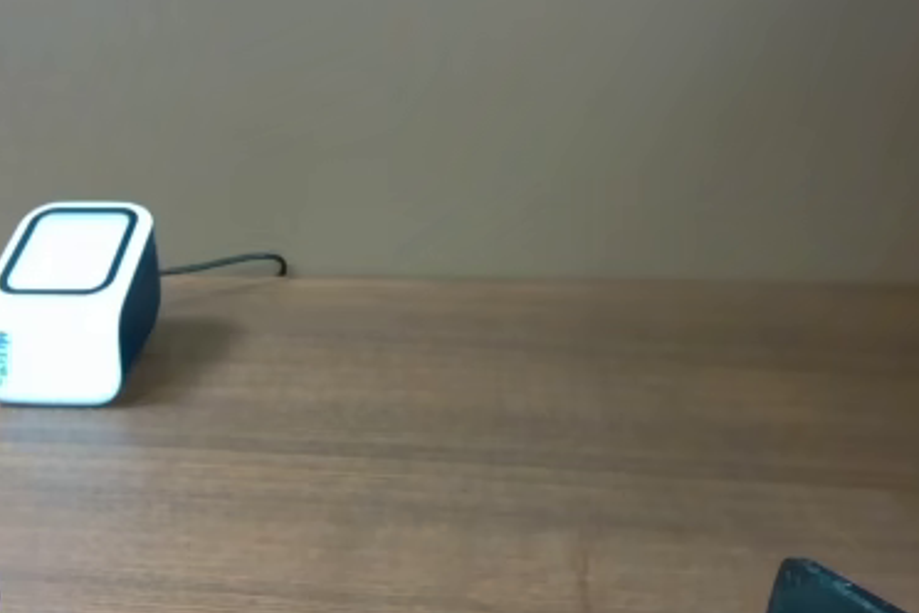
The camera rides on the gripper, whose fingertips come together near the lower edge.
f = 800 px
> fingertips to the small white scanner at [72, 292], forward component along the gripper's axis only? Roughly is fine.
36 centimetres
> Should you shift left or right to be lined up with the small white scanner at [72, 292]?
left
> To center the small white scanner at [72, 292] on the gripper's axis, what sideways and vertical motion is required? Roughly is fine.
18 centimetres left; 12 centimetres down
